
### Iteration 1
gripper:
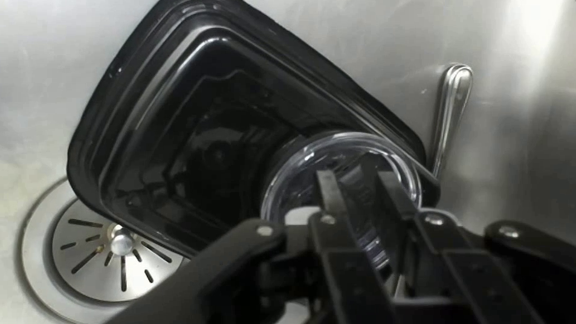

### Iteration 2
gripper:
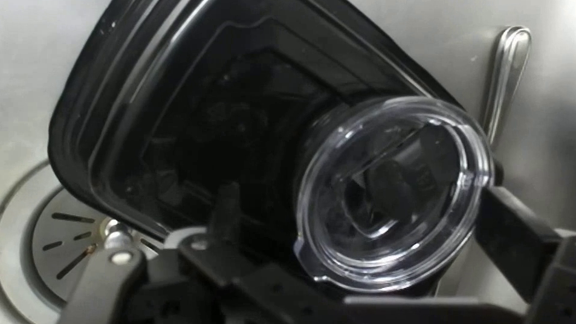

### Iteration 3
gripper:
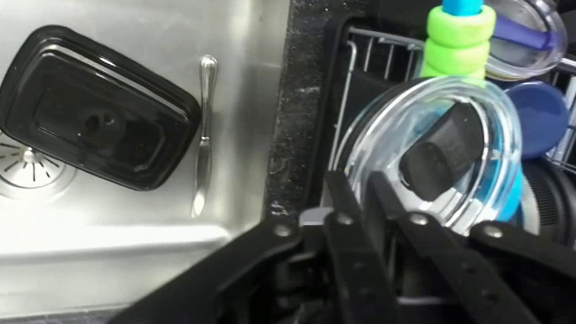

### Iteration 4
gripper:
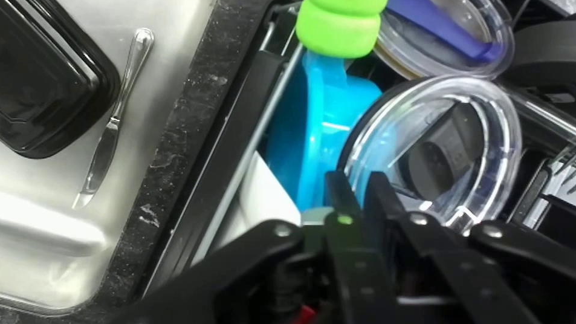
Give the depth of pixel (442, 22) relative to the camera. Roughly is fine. 9 inches
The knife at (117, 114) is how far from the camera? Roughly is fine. 20 inches
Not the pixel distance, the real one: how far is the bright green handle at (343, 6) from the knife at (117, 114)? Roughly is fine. 15 inches
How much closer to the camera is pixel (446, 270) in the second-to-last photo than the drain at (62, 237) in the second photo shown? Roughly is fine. 5 inches
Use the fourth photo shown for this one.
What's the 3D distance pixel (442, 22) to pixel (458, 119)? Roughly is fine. 3 inches
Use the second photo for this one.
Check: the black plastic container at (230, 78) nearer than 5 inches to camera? nope
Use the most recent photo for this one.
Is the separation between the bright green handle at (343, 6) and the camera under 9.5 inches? yep
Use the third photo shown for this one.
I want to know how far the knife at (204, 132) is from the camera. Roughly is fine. 24 inches
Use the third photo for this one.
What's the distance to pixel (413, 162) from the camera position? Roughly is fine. 7 inches
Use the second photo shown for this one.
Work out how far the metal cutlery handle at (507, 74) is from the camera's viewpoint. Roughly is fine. 11 inches
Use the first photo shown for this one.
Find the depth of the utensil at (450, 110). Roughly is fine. 12 inches
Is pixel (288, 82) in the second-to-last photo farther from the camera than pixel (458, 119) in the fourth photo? yep
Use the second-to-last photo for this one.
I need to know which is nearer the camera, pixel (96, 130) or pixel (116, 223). pixel (96, 130)
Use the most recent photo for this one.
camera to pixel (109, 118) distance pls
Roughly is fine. 20 inches
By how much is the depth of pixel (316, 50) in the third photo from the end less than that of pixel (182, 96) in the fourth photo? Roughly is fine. 8 inches
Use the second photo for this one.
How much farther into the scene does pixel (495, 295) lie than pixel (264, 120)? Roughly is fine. 5 inches
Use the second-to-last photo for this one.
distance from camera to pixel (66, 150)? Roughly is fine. 21 inches
